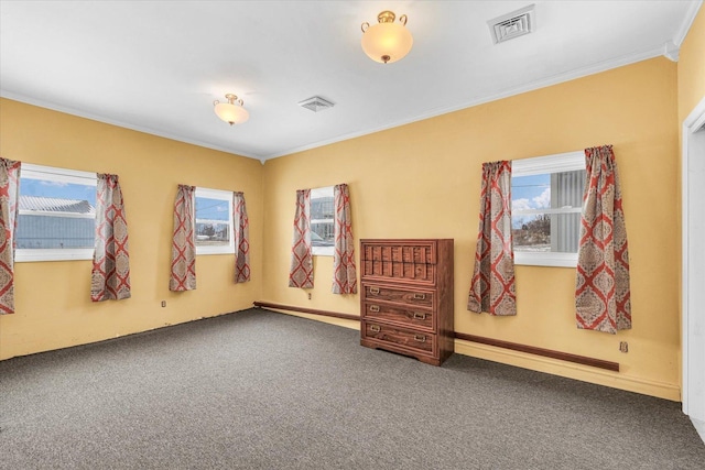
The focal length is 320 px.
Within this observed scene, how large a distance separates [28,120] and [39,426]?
310cm

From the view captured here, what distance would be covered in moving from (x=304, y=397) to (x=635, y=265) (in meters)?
2.92

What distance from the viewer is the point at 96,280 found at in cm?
374

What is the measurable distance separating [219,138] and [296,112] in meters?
1.61

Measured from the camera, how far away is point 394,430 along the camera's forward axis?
2072mm

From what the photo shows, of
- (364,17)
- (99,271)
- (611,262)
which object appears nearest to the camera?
(364,17)

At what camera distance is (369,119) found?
157 inches

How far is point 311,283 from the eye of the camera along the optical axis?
4.89m

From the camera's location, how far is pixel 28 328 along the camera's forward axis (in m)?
3.37

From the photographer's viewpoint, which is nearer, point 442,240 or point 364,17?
point 364,17

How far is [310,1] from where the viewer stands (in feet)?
6.45

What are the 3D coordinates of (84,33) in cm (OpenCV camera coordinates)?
(-193, -145, 227)

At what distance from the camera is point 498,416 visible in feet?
7.34

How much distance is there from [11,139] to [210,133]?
2.00m

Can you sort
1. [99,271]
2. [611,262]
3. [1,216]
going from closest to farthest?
[611,262]
[1,216]
[99,271]

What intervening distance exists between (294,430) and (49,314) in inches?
131

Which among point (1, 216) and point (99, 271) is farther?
point (99, 271)

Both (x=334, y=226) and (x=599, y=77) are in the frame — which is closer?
(x=599, y=77)

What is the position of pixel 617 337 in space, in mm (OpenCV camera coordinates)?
(2255, 872, 2688)

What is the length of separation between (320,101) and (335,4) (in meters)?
1.42

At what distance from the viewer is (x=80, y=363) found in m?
3.16

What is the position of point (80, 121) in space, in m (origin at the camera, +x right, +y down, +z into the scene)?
(-3.20, -1.34, 3.71)

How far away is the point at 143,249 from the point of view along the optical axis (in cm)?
425
